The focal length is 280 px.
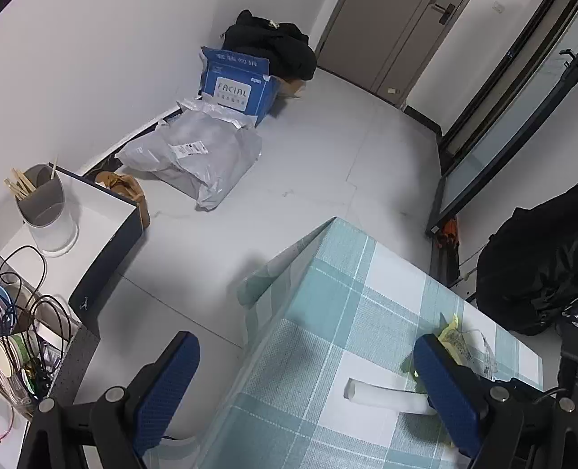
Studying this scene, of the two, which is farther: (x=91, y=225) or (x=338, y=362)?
(x=91, y=225)

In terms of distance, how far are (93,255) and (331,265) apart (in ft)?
1.64

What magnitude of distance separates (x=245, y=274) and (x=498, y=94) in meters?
1.77

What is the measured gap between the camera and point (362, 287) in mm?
256

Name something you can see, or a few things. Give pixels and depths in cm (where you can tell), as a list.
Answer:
- blue cardboard box [237,86]: 96.1 cm
- roll [381,394]: 18.8 cm
- wrapper [453,338]: 22.7 cm
- black backpack [561,257]
- grey plastic parcel [197,154]: 71.8 cm

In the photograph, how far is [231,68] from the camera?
893mm

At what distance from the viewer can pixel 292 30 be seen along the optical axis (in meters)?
0.88

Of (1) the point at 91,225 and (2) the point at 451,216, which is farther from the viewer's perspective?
(2) the point at 451,216

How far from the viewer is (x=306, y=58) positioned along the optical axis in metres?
0.92

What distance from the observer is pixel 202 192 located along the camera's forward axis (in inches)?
27.78

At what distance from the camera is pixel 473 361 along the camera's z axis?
0.24m

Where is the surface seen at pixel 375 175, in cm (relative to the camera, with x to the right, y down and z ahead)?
(38.5, -27.3, 118.8)

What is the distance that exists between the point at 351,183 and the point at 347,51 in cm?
151.5

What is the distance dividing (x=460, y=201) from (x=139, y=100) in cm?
112.9

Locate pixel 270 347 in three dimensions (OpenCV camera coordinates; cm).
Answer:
(-1.5, 8.5, 19.7)

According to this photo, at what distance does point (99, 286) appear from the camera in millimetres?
425

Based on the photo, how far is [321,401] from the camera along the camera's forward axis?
0.595 feet

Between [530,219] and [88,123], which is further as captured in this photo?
[88,123]
